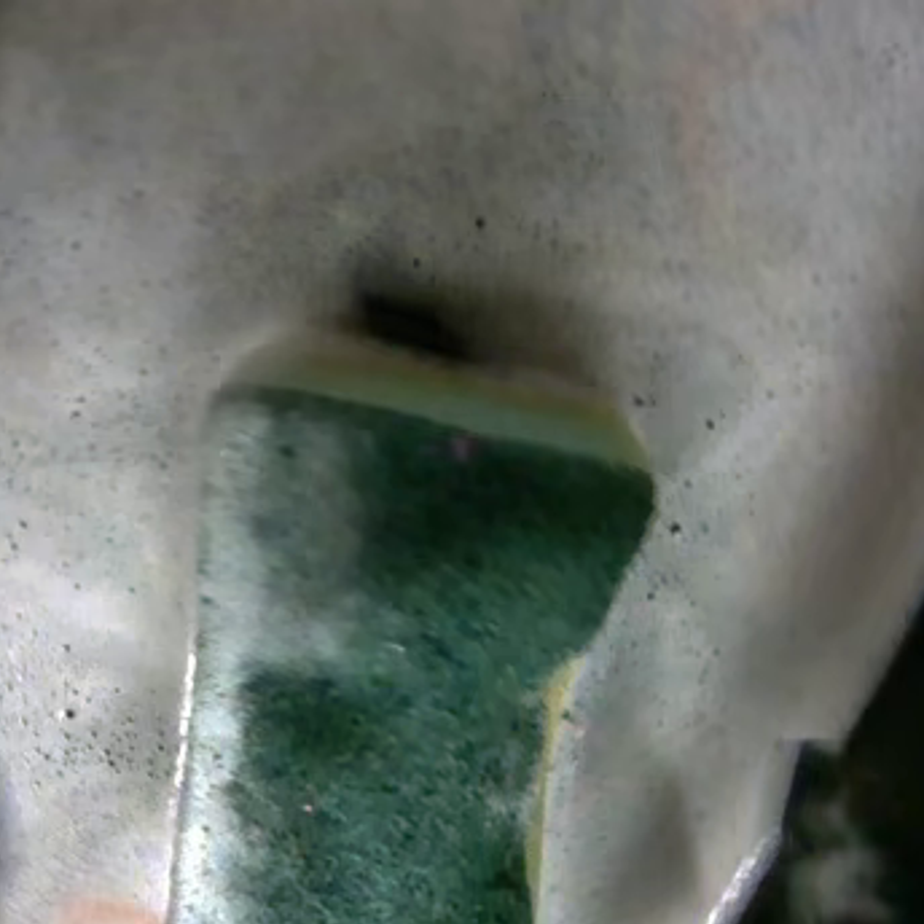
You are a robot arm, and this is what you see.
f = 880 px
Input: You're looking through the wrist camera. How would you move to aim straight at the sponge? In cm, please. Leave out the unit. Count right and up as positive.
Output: (0.5, 3.2)
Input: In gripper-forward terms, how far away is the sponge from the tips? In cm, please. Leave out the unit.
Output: 0.9
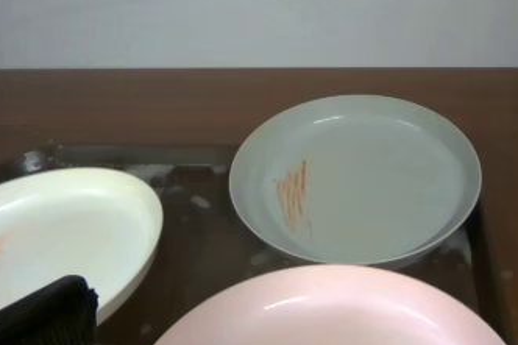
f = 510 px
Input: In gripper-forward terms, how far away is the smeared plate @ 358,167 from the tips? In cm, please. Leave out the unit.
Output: 29.0
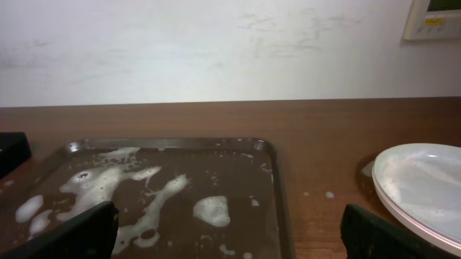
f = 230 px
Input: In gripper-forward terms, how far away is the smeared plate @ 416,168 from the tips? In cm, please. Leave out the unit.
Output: 21.3
